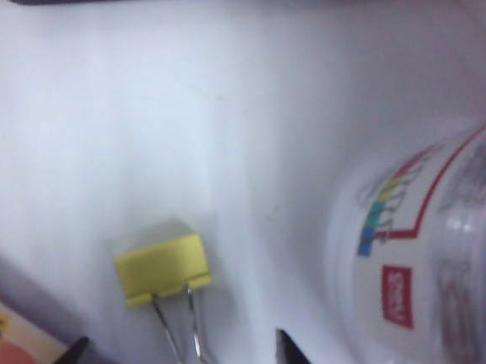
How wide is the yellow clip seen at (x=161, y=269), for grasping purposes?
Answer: 1.6cm
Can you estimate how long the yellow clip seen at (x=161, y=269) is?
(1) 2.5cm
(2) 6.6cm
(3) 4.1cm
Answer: (1)
